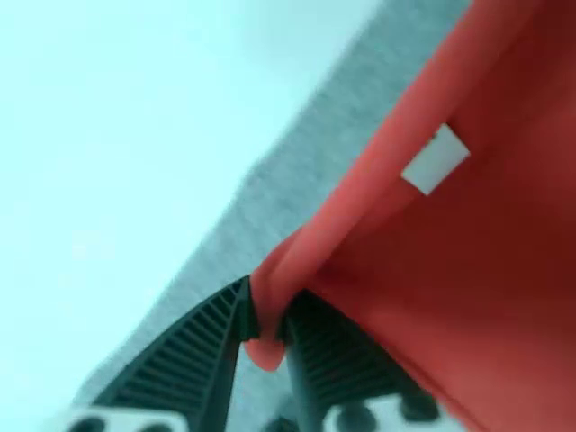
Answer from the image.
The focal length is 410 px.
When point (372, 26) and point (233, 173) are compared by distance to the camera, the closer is point (372, 26).
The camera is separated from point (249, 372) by 12.8 inches.
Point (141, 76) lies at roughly 13.6 inches from the camera.
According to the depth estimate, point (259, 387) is 12.4 inches from the camera.
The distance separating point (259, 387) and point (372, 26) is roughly 11.2 inches.
